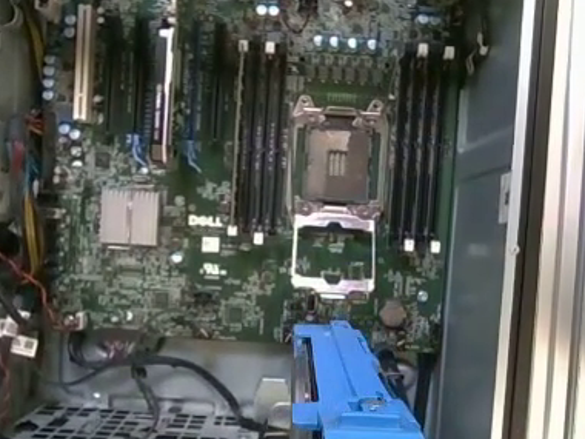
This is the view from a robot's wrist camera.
1. Is the spot at pixel (542,398) nearer to the camera than the blue rail @ (362,428), or the other way round?
the blue rail @ (362,428)
2. How far is the green motherboard @ (260,147) from where the picture was taken in cm? A rough figure will do.
48 centimeters
3. Camera distance of the empty square socket @ (333,182) in cm? A rough figure will do.
48 centimeters
4. What's the length of the vector from the empty square socket @ (333,182) to the spot at pixel (70,421) in cm? A rough figure will do.
27 centimeters
